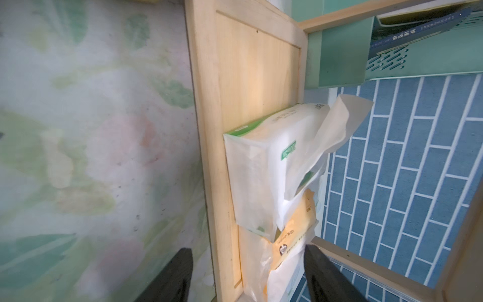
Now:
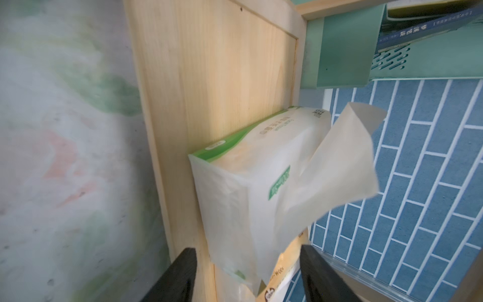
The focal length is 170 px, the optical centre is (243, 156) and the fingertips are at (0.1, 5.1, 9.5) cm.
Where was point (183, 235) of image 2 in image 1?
[218, 196]
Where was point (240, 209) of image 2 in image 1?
[261, 167]
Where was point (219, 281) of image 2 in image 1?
[242, 240]
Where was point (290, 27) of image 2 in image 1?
[294, 40]
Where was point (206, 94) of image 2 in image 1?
[234, 92]
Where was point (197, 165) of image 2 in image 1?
[229, 141]
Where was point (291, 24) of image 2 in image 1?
[295, 37]
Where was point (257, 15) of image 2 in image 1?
[268, 34]
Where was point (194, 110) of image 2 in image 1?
[226, 104]
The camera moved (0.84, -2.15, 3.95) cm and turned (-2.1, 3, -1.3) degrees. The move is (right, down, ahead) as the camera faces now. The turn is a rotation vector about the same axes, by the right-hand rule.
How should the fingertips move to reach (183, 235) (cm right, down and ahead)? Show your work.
Same point in image 1: (218, 196)
Lens distortion: small
Without the rotation = (218, 196) rotated by (2.1, -3, 1.3) degrees = (208, 189)
Shift in y = 189 - 235 = -46 px
Pixels from centre = 189 - 156 = 33 px
Depth = (focal length * move down - pixels from centre * move ahead) / shift = (170 * (-2.15) - 33 * 3.95) / (-46) = (-365.5 - 130.35) / (-46) = -495.85 / (-46) = 10.8 cm
Right of the camera ~ -3.9 cm
Down from the camera ~ 4.7 cm
From the fingertips = (right, down, depth) - fingertips = (-3.9, 4.7, 10.8) - (0.1, 5.1, 9.5) = (-4.0, -0.4, 1.3) cm
Is that point where the fingertips would close? maybe
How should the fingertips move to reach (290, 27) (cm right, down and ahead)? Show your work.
Same point in image 1: (294, 40)
Lens distortion: small
Without the rotation = (294, 40) rotated by (2.1, -3, 1.3) degrees = (288, 34)
Shift in y = 34 - 27 = 7 px, too small to triangulate
Depth ~ 16.6 cm
Right of the camera ~ 4.6 cm
Down from the camera ~ -11.8 cm
From the fingertips = (right, down, depth) - fingertips = (4.6, -11.8, 16.6) - (0.1, 5.1, 9.5) = (4.5, -16.9, 7.1) cm
Is that point where the fingertips would close? no
